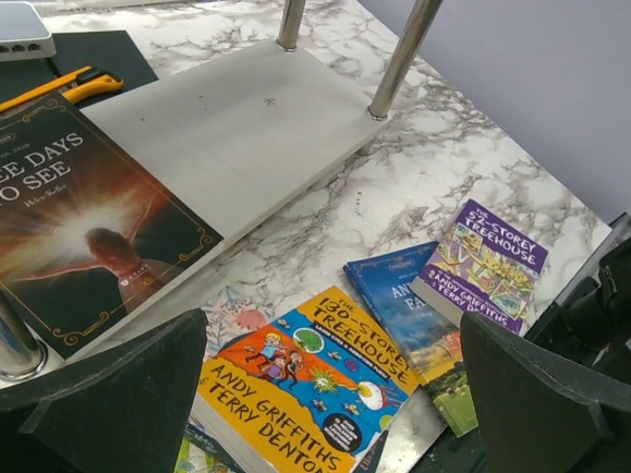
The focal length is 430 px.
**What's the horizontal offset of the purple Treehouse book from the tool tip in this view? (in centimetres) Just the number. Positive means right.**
+16.7

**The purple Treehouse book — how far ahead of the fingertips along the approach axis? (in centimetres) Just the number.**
25.1

